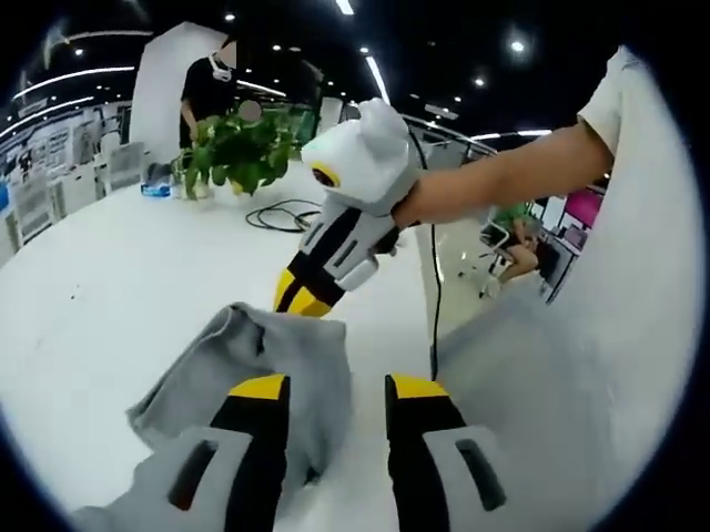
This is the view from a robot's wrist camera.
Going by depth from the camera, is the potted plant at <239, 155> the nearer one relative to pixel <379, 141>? No
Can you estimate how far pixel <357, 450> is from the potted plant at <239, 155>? 65.1 centimeters
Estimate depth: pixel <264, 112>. 52.7 centimeters
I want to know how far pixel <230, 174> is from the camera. 52.0 centimeters
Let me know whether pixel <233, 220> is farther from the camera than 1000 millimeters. No
